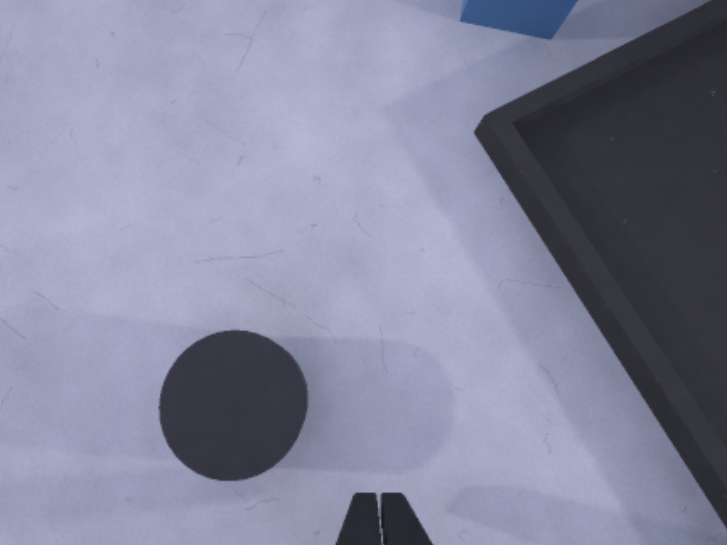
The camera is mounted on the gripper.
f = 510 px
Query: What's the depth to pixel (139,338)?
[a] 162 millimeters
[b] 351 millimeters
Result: [a]
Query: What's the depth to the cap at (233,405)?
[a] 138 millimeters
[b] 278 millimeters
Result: [a]
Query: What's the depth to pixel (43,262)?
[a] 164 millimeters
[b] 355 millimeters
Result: [a]
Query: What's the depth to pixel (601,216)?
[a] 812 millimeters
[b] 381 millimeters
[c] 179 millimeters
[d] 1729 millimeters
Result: [c]
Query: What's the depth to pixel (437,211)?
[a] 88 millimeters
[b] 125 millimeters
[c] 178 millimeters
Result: [c]
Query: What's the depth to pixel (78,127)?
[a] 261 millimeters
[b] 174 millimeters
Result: [b]
